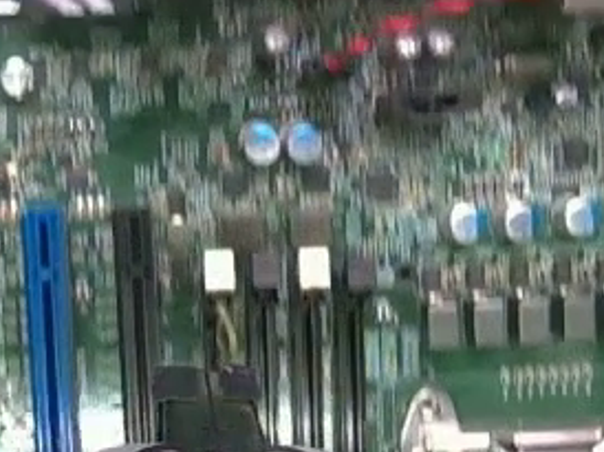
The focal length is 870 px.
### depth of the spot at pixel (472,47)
Roughly 0.208 m.

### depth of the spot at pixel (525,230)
Roughly 0.209 m.

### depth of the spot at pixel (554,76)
Roughly 0.212 m.

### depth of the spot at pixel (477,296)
Roughly 0.216 m.

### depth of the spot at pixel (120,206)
Roughly 0.199 m.

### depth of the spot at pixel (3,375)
Roughly 0.203 m.

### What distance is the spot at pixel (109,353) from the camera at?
Roughly 0.206 m.

